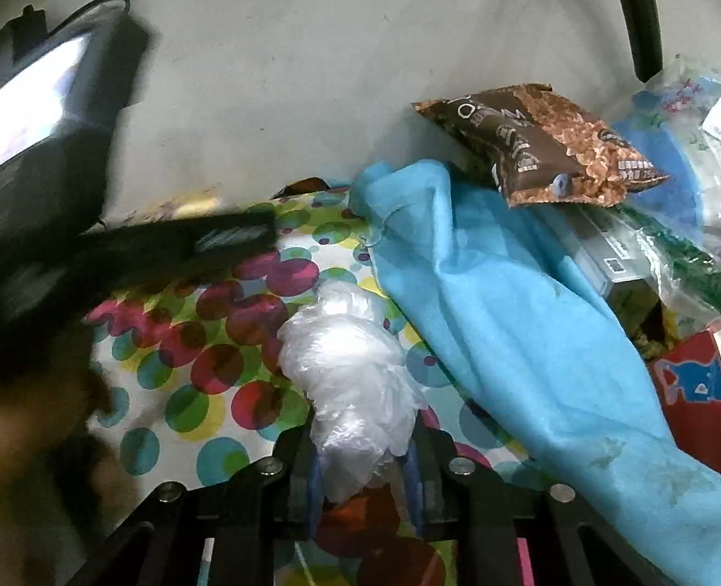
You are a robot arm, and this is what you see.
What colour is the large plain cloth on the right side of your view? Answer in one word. Blue
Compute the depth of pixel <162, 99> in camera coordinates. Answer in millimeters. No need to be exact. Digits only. 183
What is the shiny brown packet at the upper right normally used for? It is normally used to hold and keep packaged food such as snacks.
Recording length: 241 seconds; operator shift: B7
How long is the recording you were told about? The recording is 241 seconds long.
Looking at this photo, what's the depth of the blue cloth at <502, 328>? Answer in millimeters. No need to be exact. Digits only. 108
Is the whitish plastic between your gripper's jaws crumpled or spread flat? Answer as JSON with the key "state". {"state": "crumpled"}
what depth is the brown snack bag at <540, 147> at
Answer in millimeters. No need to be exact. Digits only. 139
